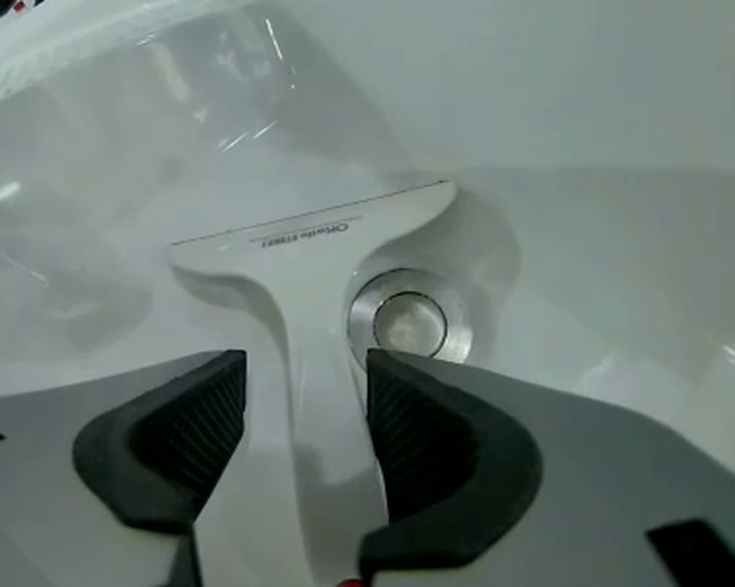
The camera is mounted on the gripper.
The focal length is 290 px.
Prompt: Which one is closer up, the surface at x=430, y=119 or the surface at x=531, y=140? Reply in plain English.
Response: The surface at x=531, y=140 is closer.

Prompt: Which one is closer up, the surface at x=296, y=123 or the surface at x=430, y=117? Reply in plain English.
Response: The surface at x=430, y=117 is closer.

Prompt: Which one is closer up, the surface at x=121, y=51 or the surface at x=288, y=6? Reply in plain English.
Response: The surface at x=121, y=51 is closer.

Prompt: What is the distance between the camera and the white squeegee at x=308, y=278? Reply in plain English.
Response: Maybe 11.8 centimetres.

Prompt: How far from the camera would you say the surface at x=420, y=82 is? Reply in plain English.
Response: About 12.1 centimetres from the camera.

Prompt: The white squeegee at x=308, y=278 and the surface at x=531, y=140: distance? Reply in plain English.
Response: Around 11.1 centimetres.

